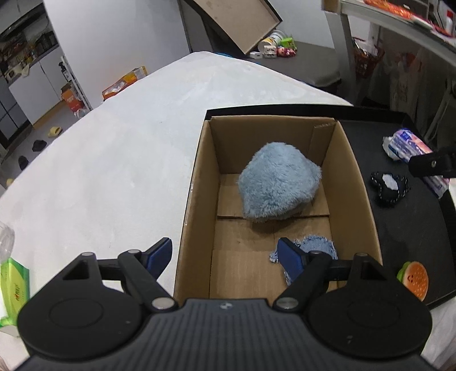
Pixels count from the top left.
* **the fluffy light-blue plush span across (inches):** 3.0
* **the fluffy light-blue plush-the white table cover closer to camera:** fluffy light-blue plush
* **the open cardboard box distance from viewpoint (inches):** 6.6
